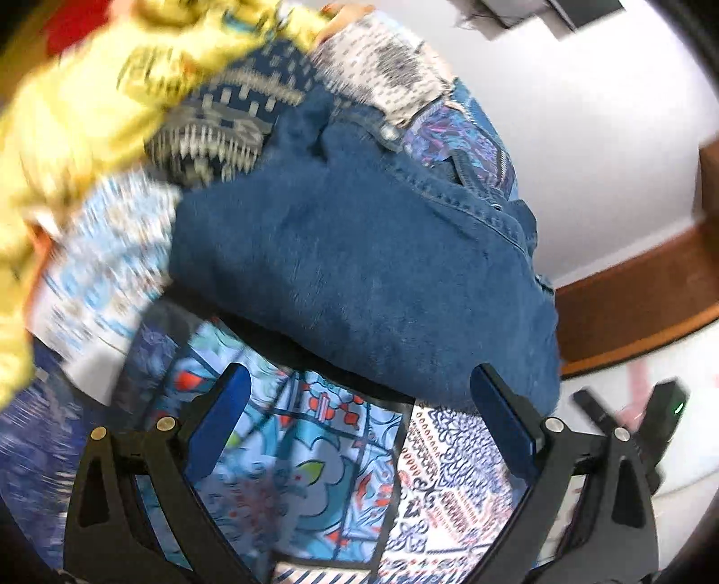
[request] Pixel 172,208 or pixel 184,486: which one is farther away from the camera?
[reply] pixel 172,208
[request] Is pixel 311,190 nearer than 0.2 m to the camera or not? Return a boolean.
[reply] True
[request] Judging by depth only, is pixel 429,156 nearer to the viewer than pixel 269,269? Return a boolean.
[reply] False
